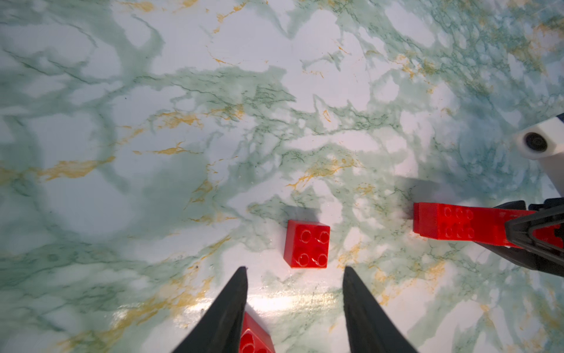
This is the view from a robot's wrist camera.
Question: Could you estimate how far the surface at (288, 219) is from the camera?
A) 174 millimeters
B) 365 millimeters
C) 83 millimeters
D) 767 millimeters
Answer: A

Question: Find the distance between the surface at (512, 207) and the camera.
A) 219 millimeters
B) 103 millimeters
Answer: A

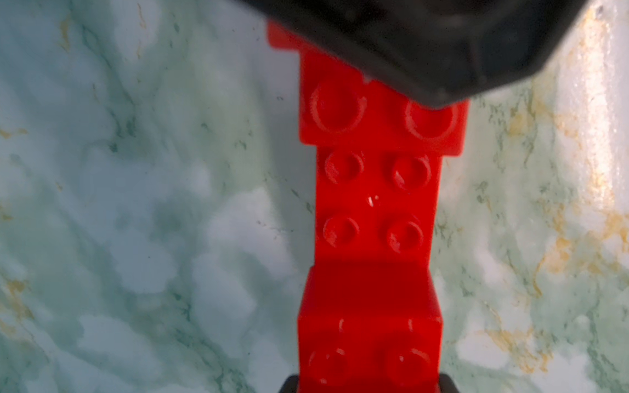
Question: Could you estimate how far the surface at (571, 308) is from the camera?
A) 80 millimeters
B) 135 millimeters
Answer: B

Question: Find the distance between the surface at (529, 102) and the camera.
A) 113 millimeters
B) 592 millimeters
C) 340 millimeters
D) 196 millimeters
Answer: A

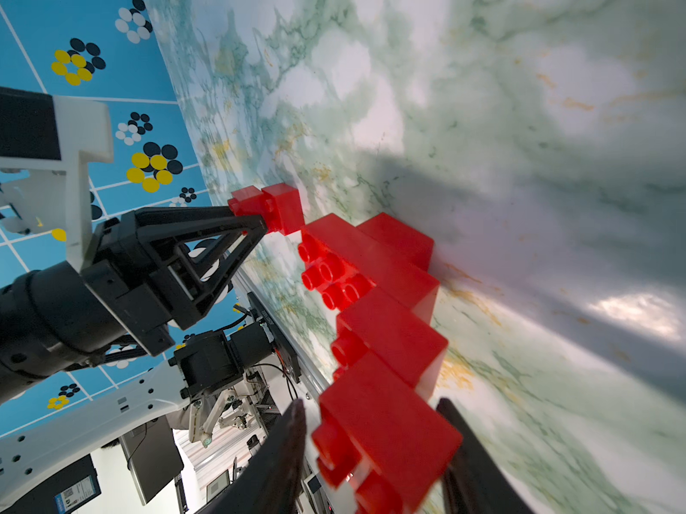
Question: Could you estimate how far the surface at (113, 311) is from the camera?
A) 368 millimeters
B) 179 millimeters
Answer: B

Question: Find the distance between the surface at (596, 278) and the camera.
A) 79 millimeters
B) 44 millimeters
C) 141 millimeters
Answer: A

